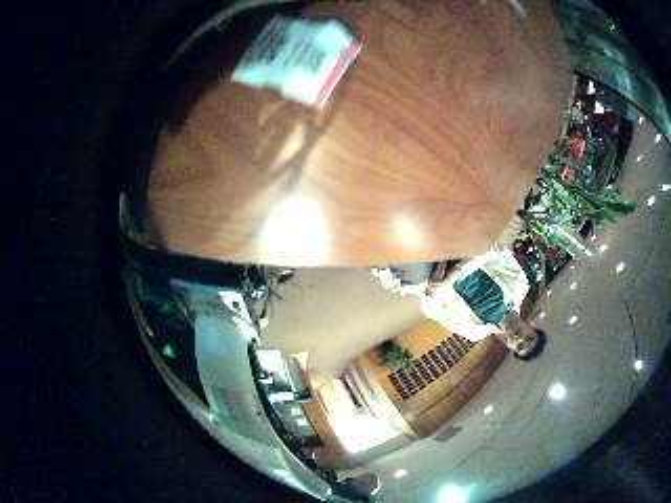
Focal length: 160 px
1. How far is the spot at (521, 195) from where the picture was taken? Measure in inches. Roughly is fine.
11 inches
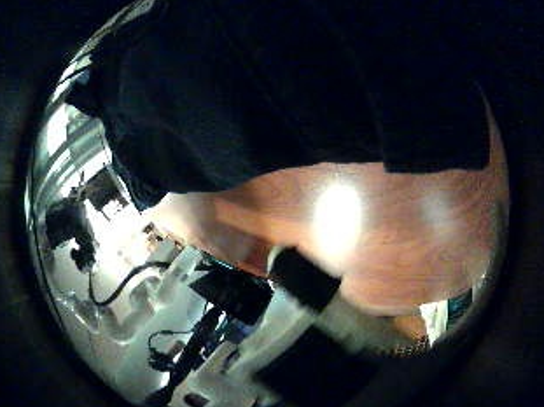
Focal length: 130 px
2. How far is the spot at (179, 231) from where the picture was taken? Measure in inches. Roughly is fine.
12 inches
